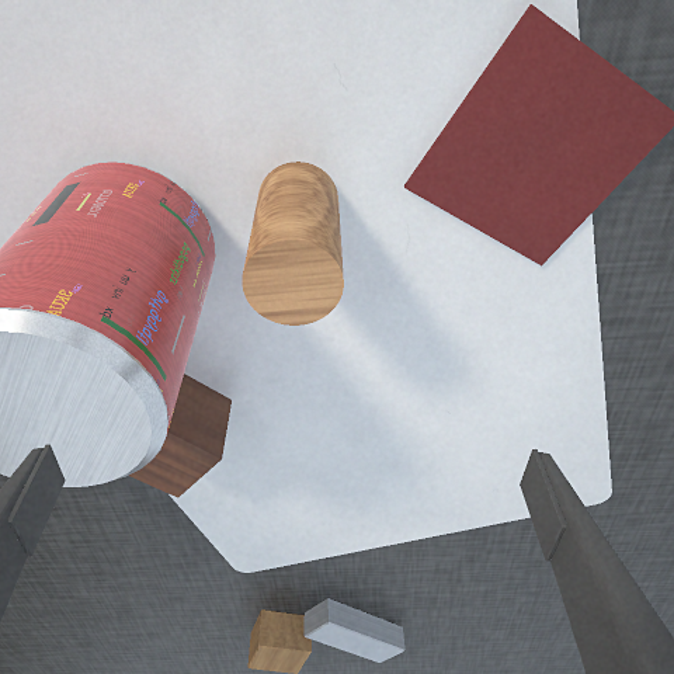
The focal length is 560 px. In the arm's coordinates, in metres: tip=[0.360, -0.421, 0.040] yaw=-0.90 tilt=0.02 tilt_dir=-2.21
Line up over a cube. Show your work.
Cube: pixel (190, 440)
Where the gripper would land: (300, 288)
Error right in the picture: about -0.056 m
Error up in the picture: about -0.108 m
Picture right, in the arm's axes = (cos(yaw), sin(yaw)) = (cos(-0.90), sin(-0.90)) = (0.622, -0.783)
Picture up, in the arm's axes = (-sin(yaw), cos(yaw)) = (0.783, 0.622)
Move = error right * picture right + error up * picture up = -0.056 * (0.622, -0.783) + (-0.108) * (0.783, 0.622) = (-0.119, -0.023) m
Target = tip + move = (0.360, -0.421) + (-0.119, -0.023) = (0.241, -0.444) m
Distance to move = sqrt((-0.119)^2 + (-0.023)^2) = 0.121 m
Lined up already (within 0.02 m)? 0.121 >= 0.02, so no
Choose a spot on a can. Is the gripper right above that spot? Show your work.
Can: pixel (73, 329)
Where the gripper would land: (300, 288)
Error right in the picture: about -0.058 m
Error up in the picture: about 0.013 m (as if seen from straight overhead; perspective puts the point's pixel below the landing spot)
Picture right, in the arm's axes = (cos(yaw), sin(yaw)) = (cos(-0.90), sin(-0.90)) = (0.622, -0.783)
Picture up, in the arm's axes = (-sin(yaw), cos(yaw)) = (0.783, 0.622)
Move = error right * picture right + error up * picture up = -0.058 * (0.622, -0.783) + 0.013 * (0.783, 0.622) = (-0.026, 0.054) m
Target = tip + move = (0.360, -0.421) + (-0.026, 0.054) = (0.334, -0.367) m
Distance to move = sqrt((-0.026)^2 + 0.054^2) = 0.060 m
Lined up (within 0.02 m)? 0.060 >= 0.02, so no
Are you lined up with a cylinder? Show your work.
Cylinder: pixel (295, 246)
Where the gripper would land: (300, 288)
Error right in the picture: about -0.001 m
Error up in the picture: about 0.016 m
Picture right, in the arm's axes = (cos(yaw), sin(yaw)) = (cos(-0.90), sin(-0.90)) = (0.622, -0.783)
Picture up, in the arm's axes = (-sin(yaw), cos(yaw)) = (0.783, 0.622)
Move = error right * picture right + error up * picture up = -0.001 * (0.622, -0.783) + 0.016 * (0.783, 0.622) = (0.012, 0.011) m
Target = tip + move = (0.360, -0.421) + (0.012, 0.011) = (0.372, -0.410) m
Distance to move = sqrt(0.012^2 + 0.011^2) = 0.016 m
Lined up (within 0.02 m)? 0.016 < 0.02, so yes
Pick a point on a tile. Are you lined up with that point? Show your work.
Tile: pixel (539, 139)
Where the gripper would land: (300, 288)
Error right in the picture: about 0.093 m
Error up in the picture: about 0.029 m
Picture right, in the arm's axes = (cos(yaw), sin(yaw)) = (cos(-0.90), sin(-0.90)) = (0.622, -0.783)
Picture up, in the arm's axes = (-sin(yaw), cos(yaw)) = (0.783, 0.622)
Move = error right * picture right + error up * picture up = 0.093 * (0.622, -0.783) + 0.029 * (0.783, 0.622) = (0.081, -0.055) m
Target = tip + move = (0.360, -0.421) + (0.081, -0.055) = (0.441, -0.476) m
Distance to move = sqrt(0.081^2 + (-0.055)^2) = 0.098 m
Lined up (within 0.02 m)? 0.098 >= 0.02, so no
